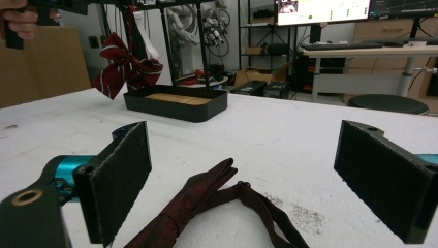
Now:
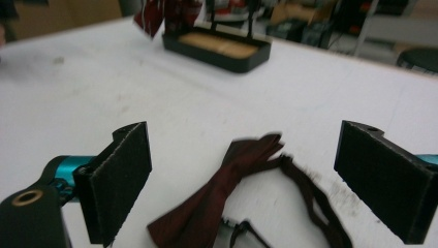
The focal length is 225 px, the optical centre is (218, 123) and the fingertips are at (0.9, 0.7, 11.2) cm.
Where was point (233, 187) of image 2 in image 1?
[187, 221]
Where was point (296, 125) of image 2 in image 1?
[254, 158]
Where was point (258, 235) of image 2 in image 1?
out of view
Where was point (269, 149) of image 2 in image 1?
[222, 174]
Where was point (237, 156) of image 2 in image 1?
[189, 187]
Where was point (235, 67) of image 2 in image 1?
[194, 116]
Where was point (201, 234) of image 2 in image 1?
out of view
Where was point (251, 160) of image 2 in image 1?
[204, 187]
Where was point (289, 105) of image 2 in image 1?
[247, 142]
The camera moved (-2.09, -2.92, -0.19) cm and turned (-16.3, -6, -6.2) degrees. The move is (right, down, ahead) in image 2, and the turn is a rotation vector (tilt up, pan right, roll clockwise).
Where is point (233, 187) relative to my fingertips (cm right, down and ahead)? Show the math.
Match in image 1: (187, 221)
Lens distortion: small
Corrected for the turn = (187, 221) rotated by (16.3, 6, 6.2) degrees = (206, 149)
Shift in y = 149 - 187 = -38 px
Pixels from centre = 149 - 123 = 26 px
Depth = (focal length * move down - pixels from centre * move ahead) / shift = (225 * (-2.92) - 26 * (-0.19)) / (-38) = (-657 - (-4.94)) / (-38) = -652.06 / (-38) = 17.2 cm
Right of the camera = (x - centre x) * depth / focal length = (233 - 218) * 17.2 / 225 = 1.1 cm
Down from the camera = (y - centre y) * depth / focal length = (187 - 123) * 17.2 / 225 = 4.9 cm
From the fingertips = (right, down, depth) - fingertips = (1.1, 4.9, 17.2) - (0.9, 0.7, 11.2) = (0.2, 4.2, 6.0) cm
Between the fingers? no
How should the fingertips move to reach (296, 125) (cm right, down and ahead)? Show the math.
Match in image 1: (254, 158)
Lens distortion: small
Corrected for the turn = (254, 158) rotated by (16.3, 6, 6.2) degrees = (278, 99)
Shift in y = 99 - 125 = -26 px
Pixels from centre = 99 - 123 = -24 px
Depth = (focal length * move down - pixels from centre * move ahead) / shift = (225 * (-2.92) - (-24) * (-0.19)) / (-26) = (-657 - 4.56) / (-26) = -661.56 / (-26) = 25.4 cm
Right of the camera = (x - centre x) * depth / focal length = (296 - 218) * 25.4 / 225 = 8.8 cm
Down from the camera = (y - centre y) * depth / focal length = (125 - 123) * 25.4 / 225 = 0.2 cm
From the fingertips = (right, down, depth) - fingertips = (8.8, 0.2, 25.4) - (0.9, 0.7, 11.2) = (7.9, -0.5, 14.2) cm
Between the fingers? no
